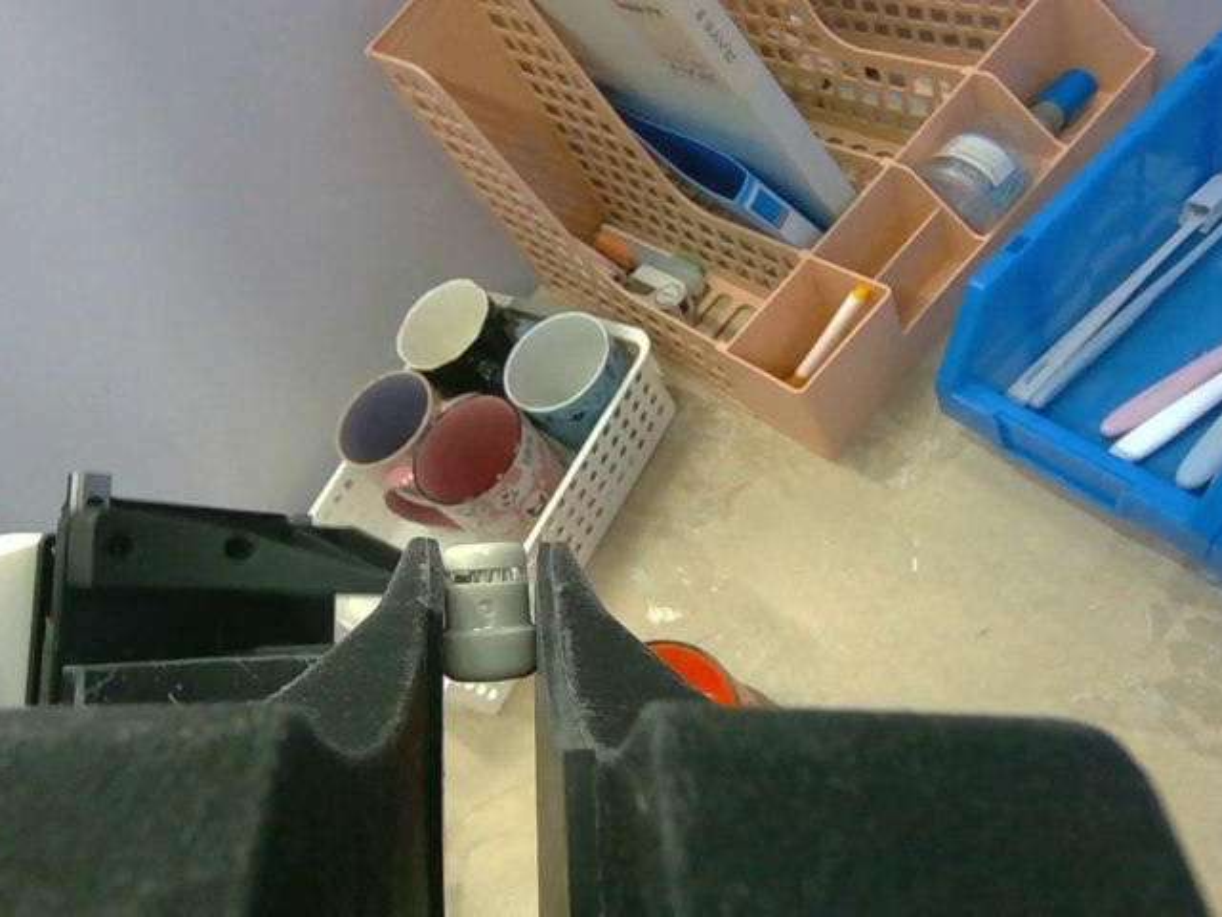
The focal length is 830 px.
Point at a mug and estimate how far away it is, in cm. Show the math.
Pixel: (480, 478)
Opposite edges: (425, 434), (530, 529)
Size in pixels = √((530 − 425)² + (529 − 434)²) = 142 px
Physical size ≈ 10.0 cm
Depth = focal length × physical size / size in pixels = 830 × 10.0 / 142 = 58.5 cm
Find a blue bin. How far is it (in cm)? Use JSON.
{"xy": [1217, 125], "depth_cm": 45.5}
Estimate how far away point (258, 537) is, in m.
0.237
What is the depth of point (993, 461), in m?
0.496
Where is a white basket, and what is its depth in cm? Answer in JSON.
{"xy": [604, 469], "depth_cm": 57.7}
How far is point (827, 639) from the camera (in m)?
0.499
